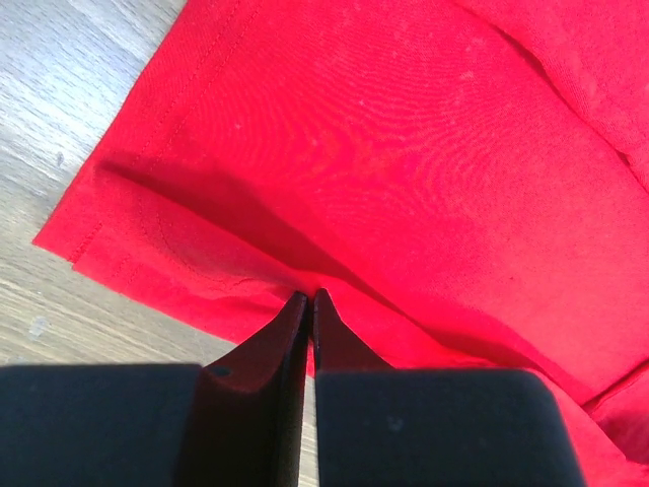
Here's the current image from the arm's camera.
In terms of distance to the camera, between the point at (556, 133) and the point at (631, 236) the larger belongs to the point at (631, 236).
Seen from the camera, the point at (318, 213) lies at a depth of 174 mm.
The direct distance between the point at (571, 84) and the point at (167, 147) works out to 160 mm.
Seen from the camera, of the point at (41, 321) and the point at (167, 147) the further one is the point at (41, 321).
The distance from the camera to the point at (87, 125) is 141 mm.
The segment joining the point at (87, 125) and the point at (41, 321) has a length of 97 mm.
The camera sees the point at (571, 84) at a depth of 157 mm.
